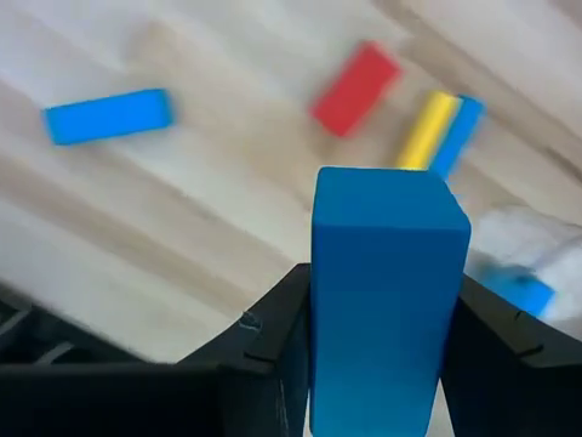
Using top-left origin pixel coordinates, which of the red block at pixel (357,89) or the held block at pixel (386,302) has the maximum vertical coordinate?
the held block

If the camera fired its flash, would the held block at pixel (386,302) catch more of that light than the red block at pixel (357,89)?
yes

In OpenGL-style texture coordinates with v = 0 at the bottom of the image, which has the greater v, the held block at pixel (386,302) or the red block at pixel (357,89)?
the red block

